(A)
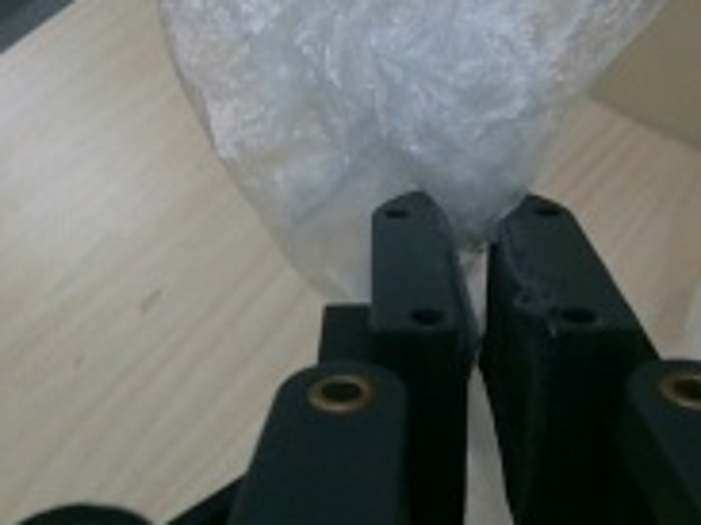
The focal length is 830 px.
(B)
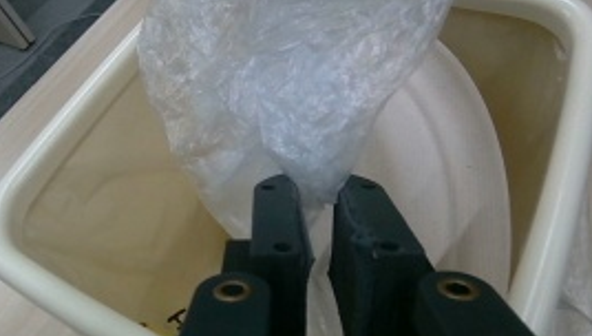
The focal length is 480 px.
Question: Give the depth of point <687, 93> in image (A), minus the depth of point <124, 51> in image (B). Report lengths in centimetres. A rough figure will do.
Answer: 8

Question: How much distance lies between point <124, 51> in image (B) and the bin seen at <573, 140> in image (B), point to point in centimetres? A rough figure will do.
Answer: 15

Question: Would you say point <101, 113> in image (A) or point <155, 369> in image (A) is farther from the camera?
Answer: point <101, 113> in image (A)

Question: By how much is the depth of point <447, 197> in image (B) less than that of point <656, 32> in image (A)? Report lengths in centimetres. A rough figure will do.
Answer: 11

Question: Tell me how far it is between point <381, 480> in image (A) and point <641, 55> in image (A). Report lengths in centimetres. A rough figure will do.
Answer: 24

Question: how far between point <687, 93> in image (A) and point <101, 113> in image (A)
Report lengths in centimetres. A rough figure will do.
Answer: 26

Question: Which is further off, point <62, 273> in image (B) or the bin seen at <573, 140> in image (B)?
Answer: point <62, 273> in image (B)

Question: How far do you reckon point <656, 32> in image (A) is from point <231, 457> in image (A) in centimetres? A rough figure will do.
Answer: 19

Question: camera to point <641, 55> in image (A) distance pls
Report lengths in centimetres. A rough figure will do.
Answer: 27

